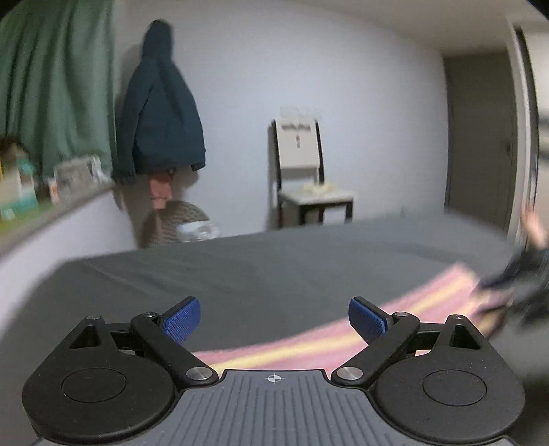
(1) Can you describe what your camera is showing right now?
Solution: Your black gripper is over a dark grey surface with a pink and yellow striped cloth on it, and a chair and a hanging dark jacket are in the background.
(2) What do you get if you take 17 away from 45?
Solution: Taking 17 away from 45 leaves 28.
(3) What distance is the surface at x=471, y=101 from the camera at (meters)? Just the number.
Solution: 1.91
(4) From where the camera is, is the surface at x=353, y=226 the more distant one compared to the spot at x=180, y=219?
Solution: no
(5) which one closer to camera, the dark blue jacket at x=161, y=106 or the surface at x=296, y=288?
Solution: surface at x=296, y=288
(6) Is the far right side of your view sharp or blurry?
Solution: Blurry
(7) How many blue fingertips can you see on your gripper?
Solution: Two
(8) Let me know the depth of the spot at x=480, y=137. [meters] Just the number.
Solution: 1.97
